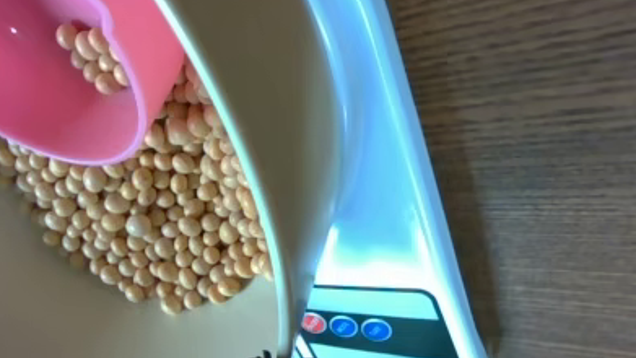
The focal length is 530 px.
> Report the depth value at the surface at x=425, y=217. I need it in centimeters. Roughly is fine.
Somewhere near 16 cm.
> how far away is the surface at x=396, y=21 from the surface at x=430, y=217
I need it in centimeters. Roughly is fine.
Approximately 6 cm.
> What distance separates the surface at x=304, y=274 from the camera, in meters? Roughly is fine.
Roughly 0.09 m from the viewpoint.
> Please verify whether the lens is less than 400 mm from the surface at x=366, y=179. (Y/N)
Y
